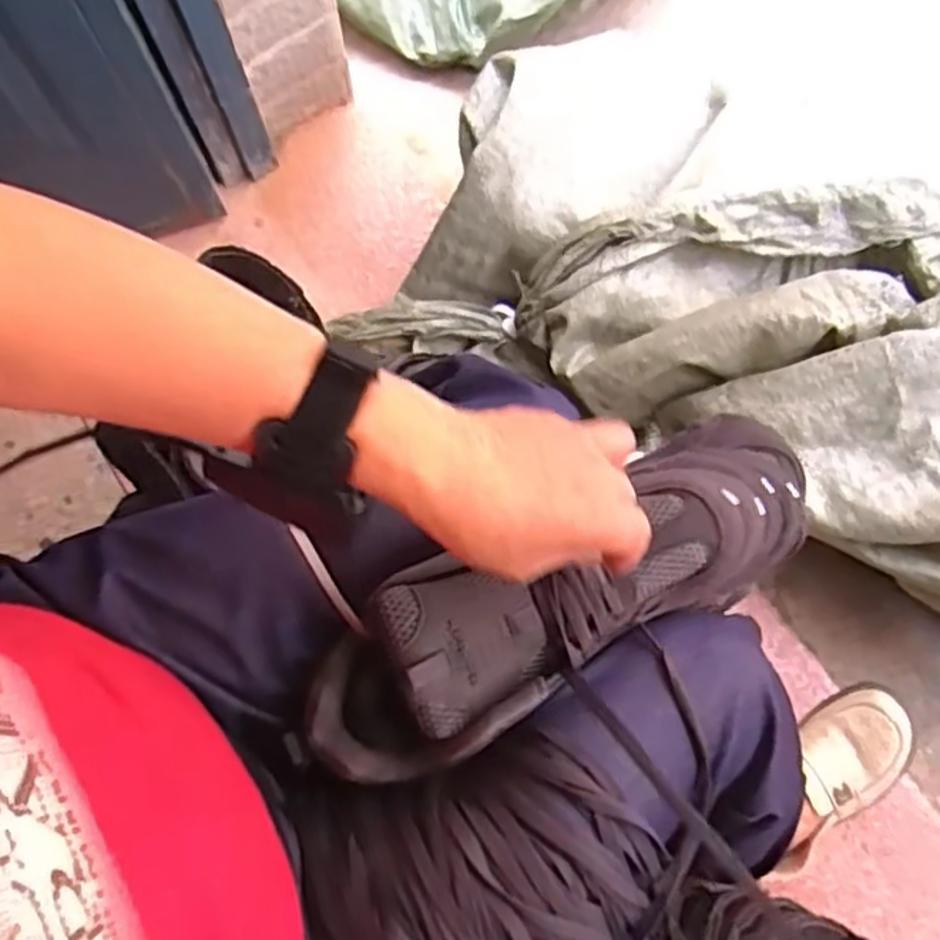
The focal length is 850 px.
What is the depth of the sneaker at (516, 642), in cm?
48.2
